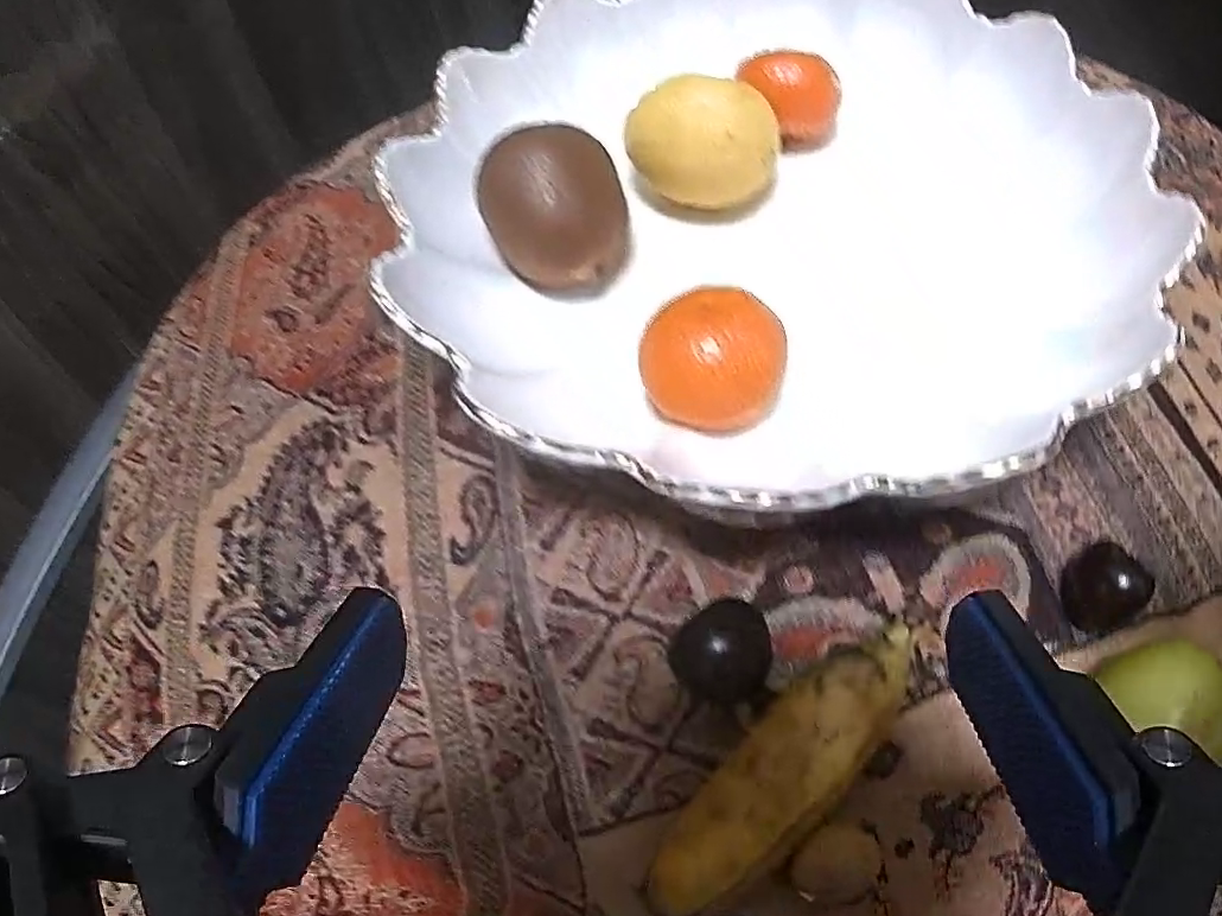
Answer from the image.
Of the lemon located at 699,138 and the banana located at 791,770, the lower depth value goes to the banana.
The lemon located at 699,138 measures 58 mm across.
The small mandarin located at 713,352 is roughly 44 mm across.
